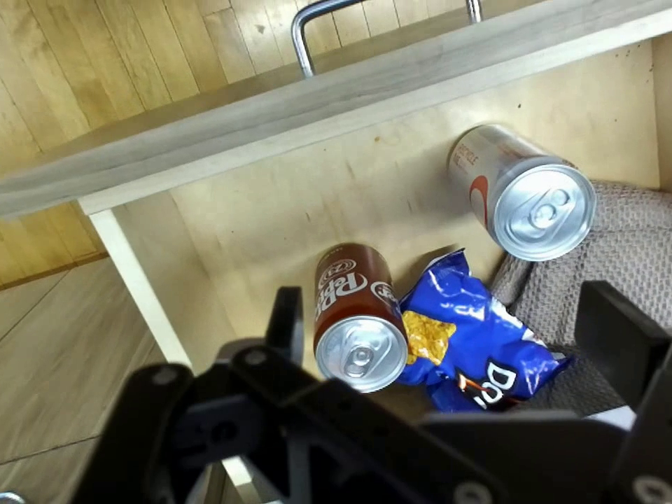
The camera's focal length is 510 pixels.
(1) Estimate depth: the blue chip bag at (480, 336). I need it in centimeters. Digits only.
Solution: 35.1
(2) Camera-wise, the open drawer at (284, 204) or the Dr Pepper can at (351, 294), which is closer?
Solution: Dr Pepper can
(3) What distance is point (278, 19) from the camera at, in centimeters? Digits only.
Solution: 97.1
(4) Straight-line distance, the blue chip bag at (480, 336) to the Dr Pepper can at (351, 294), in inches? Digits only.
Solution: 4.1
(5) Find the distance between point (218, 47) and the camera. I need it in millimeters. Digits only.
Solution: 987
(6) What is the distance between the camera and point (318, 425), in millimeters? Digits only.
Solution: 88
